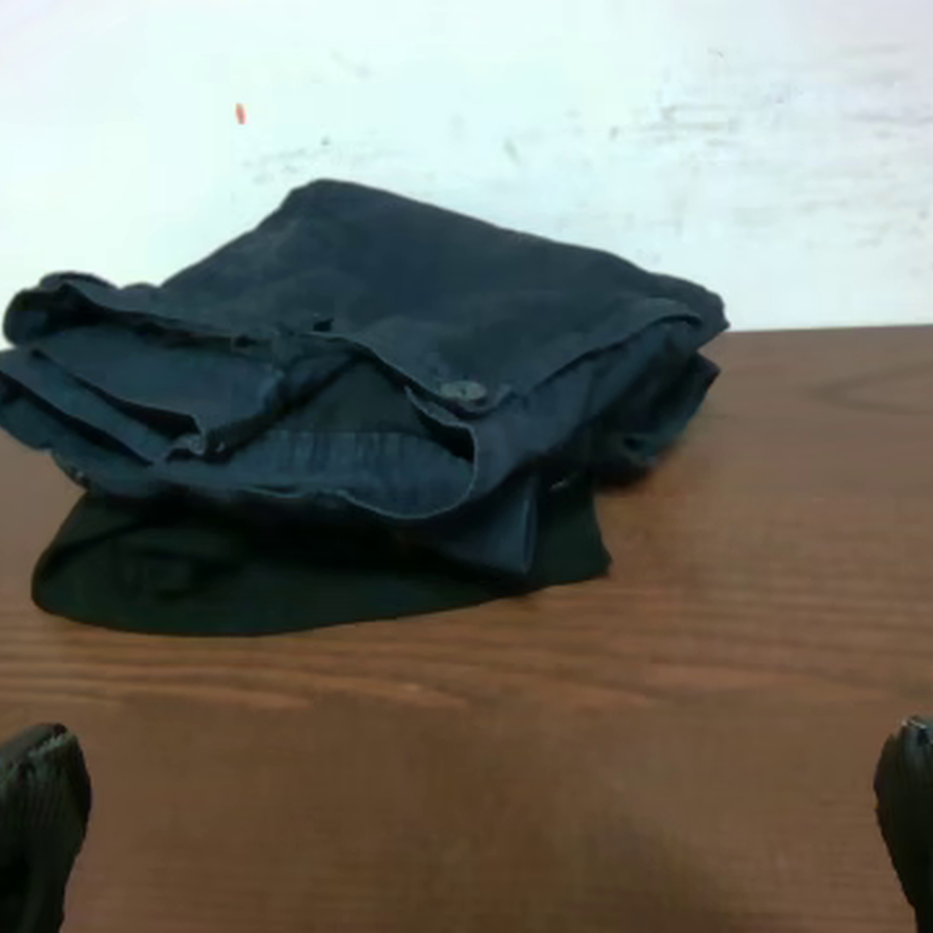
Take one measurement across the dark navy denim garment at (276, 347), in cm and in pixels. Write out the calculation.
Physical span: about 32.0 cm
Edge pixels: (16, 297), (683, 427)
Span in the image = sqrt((683 - 16)^2 + (427 - 297)^2) = 680 px
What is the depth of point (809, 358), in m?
0.562
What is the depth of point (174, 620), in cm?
36.7
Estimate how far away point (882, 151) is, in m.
0.538
